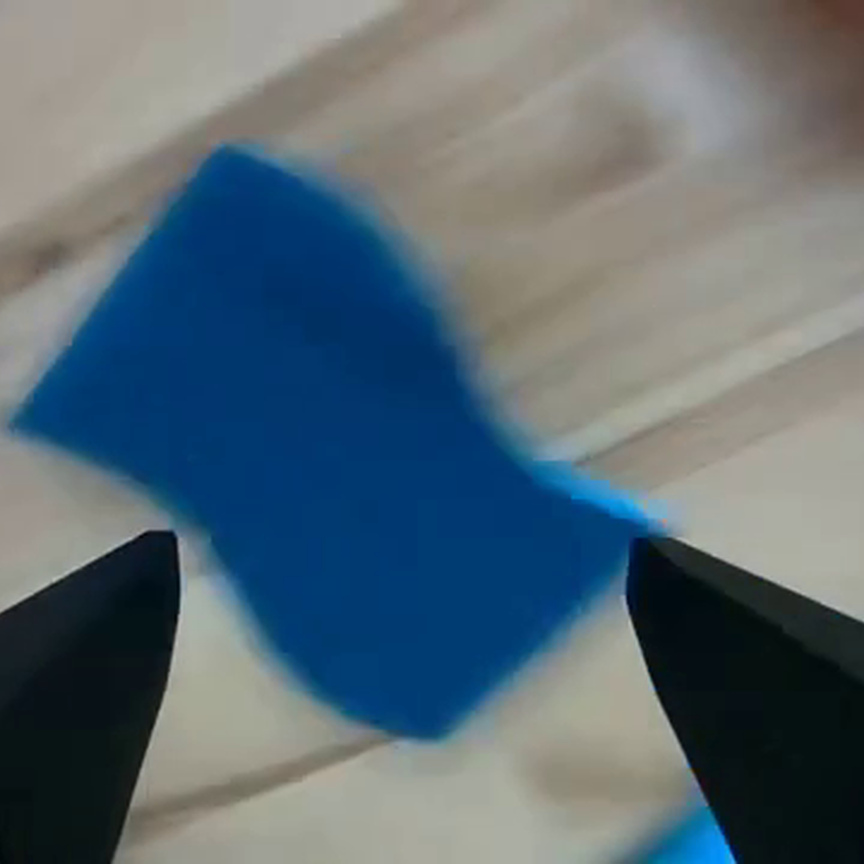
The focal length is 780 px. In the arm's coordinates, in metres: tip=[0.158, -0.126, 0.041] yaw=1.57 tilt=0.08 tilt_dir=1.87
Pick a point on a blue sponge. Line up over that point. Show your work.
Blue sponge: pixel (330, 529)
Where the gripper would land: (383, 468)
Gap right in the image ≈ -0.010 m
Gap up in the image ≈ -0.013 m
Image right, in the arm's axes = (cos(yaw), sin(yaw)) = (cos(1.57), sin(1.57)) = (0.001, 1.000)
Image up, in the arm's axes = (-sin(yaw), cos(yaw)) = (-1.000, 0.001)
Move = gap right * image right + gap up * image up = -0.010 * (0.001, 1.000) + (-0.013) * (-1.000, 0.001) = (0.013, -0.010) m
Goal = tip + move = (0.158, -0.126) + (0.013, -0.010) = (0.171, -0.136) m
Length of the move = sqrt(0.013^2 + (-0.010)^2) = 0.016 m
Lined up already (within 0.02 m)? 0.016 < 0.02, so yes
